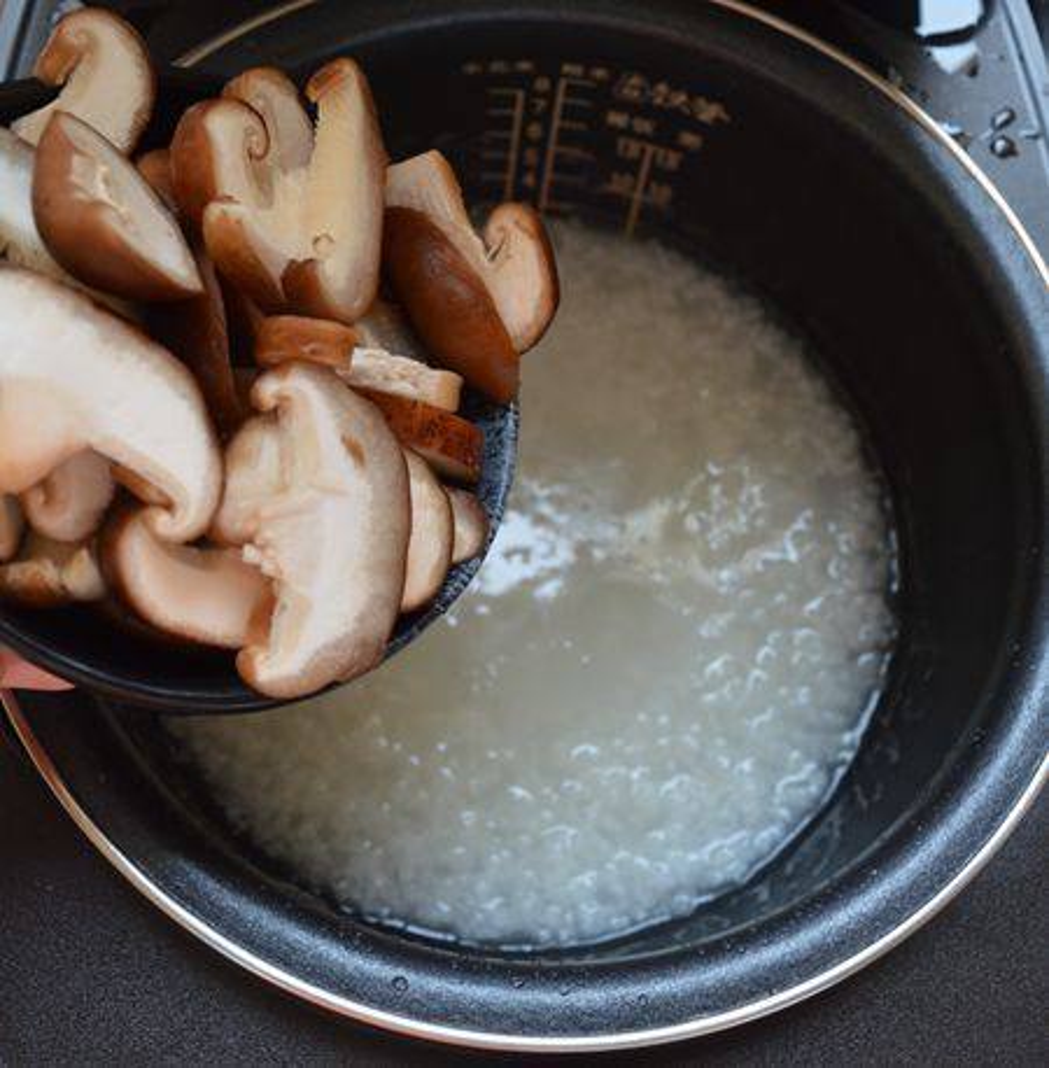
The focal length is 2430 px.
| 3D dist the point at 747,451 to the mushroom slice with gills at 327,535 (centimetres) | 17 |
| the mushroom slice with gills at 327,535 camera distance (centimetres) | 42 |
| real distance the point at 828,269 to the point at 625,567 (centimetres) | 8 |
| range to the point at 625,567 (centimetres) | 56 |
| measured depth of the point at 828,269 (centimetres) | 56 |
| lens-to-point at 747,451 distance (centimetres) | 57 |
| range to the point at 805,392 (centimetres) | 58 |
